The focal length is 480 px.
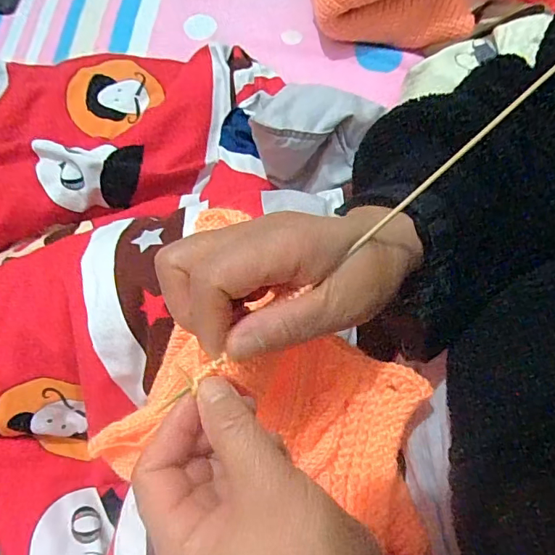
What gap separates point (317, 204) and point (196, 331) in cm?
21.6

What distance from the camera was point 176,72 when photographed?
583mm

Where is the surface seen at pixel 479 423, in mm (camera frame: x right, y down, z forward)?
(125, 91, 291)

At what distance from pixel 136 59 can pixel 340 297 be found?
50.1cm

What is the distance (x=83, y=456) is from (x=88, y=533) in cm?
7.1

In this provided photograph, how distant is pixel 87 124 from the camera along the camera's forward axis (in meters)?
0.559

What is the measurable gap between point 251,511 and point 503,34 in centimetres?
54.3

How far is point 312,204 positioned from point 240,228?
0.189 metres

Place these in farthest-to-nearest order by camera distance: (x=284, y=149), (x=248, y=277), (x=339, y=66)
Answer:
1. (x=339, y=66)
2. (x=284, y=149)
3. (x=248, y=277)

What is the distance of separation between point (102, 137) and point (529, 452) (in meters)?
0.514

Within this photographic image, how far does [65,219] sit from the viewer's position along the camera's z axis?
51.7 centimetres

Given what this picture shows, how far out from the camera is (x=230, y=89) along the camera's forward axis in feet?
1.812

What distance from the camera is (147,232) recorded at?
0.386 metres

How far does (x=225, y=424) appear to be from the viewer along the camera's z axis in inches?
7.30

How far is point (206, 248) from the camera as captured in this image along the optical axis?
211mm

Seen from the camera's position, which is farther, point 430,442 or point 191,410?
point 430,442

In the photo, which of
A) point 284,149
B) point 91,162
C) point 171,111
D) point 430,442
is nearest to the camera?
point 430,442

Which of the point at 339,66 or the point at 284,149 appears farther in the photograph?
the point at 339,66

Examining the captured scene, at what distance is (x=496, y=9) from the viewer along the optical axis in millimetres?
594

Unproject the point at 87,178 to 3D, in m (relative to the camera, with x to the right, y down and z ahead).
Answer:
(-0.193, -0.099, 0.500)

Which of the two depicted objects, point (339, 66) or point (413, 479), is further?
point (339, 66)

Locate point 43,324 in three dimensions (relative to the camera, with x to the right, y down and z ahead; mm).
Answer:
(-194, 40, 397)

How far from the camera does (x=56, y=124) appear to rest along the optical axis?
0.557m
